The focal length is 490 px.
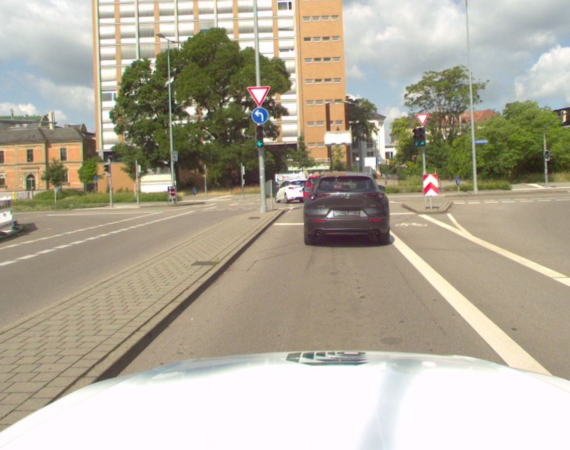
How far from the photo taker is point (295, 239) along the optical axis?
11.1 m

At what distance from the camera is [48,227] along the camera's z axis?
19.7m

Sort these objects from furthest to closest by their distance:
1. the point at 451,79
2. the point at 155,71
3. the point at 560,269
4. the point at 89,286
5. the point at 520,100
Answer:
the point at 451,79 → the point at 155,71 → the point at 520,100 → the point at 560,269 → the point at 89,286

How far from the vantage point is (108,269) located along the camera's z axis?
854 cm

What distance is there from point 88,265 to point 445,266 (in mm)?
6183

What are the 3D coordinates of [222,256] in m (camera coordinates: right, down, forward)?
(-1.03, 0.50, 8.46)

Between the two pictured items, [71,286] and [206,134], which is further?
[206,134]

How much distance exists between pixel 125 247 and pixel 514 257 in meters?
8.05

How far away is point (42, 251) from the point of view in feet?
38.4

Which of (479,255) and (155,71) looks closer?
(479,255)

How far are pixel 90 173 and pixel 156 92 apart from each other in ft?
60.9

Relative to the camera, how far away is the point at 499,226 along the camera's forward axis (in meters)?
12.5

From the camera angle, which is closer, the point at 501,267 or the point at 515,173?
the point at 501,267

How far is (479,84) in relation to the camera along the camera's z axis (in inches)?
2683

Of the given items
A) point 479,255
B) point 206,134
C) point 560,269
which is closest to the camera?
point 560,269

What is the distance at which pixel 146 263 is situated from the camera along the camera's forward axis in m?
8.04

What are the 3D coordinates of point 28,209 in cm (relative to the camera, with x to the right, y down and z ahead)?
(-1948, -132, 3905)

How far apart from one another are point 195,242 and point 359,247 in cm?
337

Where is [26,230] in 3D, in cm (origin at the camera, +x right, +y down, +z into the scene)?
(-950, 9, 1896)

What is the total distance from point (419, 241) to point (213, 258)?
4581 mm

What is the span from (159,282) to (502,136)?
44.3m

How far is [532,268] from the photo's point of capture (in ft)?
24.0

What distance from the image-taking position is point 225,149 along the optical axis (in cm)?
5505
